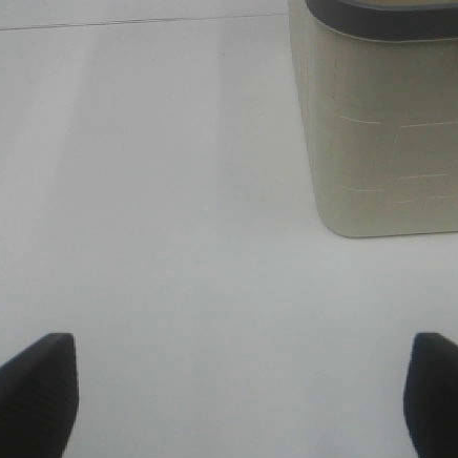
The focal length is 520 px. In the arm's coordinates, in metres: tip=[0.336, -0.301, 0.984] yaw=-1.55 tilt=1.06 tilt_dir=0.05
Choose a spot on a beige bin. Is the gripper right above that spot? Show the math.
Beige bin: at (431, 126)
Where the gripper would land: below the image
Error right in the image ≈ 0.116 m
Error up in the image ≈ 0.207 m
Image right, in the arm's axes = (cos(yaw), sin(yaw)) = (cos(-1.55), sin(-1.55)) = (0.021, -1.000)
Image up, in the arm's axes = (-sin(yaw), cos(yaw)) = (1.000, 0.021)
Move = error right × image right + error up × image up = 0.116 × (0.021, -1.000) + 0.207 × (1.000, 0.021) = (0.209, -0.112) m
Target = tip + move = (0.336, -0.301) + (0.209, -0.112) = (0.545, -0.413) m
Length of the move = √(0.209² + (-0.112)²) = 0.237 m
Lined up (within 0.02 m)? 0.237 ≥ 0.02, so no
